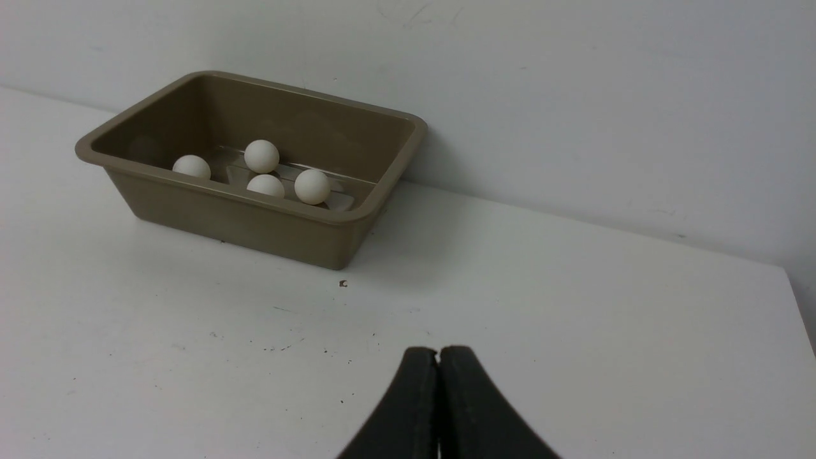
depth of the ball at (262, 157)
(in centimeters) Just the number.
67.6

i wonder if the ball at (262, 157) is wider than 7 centimetres
Return a boolean.
false

